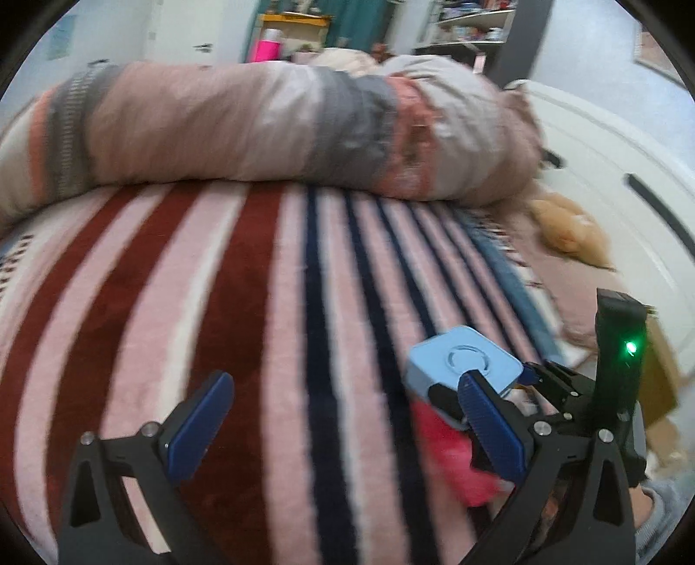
what's the real distance the spot at column 178, row 431 to the tan plush toy at column 565, row 230
Answer in m.
=> 0.674
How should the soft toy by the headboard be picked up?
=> Squeeze it gently around its body
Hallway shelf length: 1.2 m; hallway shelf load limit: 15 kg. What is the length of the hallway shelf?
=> The hallway shelf is 1.2 m long.
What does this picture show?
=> A gripper with blue pads is held over a bed with a striped cover, with a rolled-up quilt at the far side, a soft toy near the headboard, and a second gripper device on the right by a light blue rounded object.
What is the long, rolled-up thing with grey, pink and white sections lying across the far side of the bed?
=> A rolled-up quilt or comforter
What is the distance between the camera and the spot at column 353, row 423 (m)?
=> 0.211
Depth to the tan plush toy at column 565, row 230, please. Answer in m.
=> 0.429
